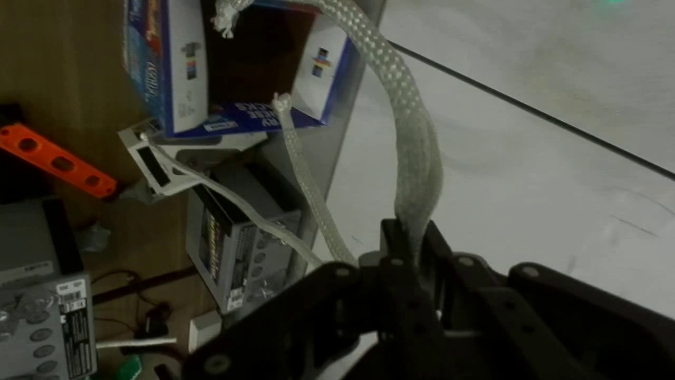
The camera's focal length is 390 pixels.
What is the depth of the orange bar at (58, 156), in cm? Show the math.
Actual span ≈ 4.2 cm
Opposite edges: (50, 172), (63, 148)
Span in the image = √((63 - 50)² + (172 - 148)²) = 27 px
Depth = focal length × actual span / span in the image = 390 × 4.2 / 27 = 60.7 cm
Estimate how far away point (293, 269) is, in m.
0.838
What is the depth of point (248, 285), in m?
0.761
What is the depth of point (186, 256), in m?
0.906
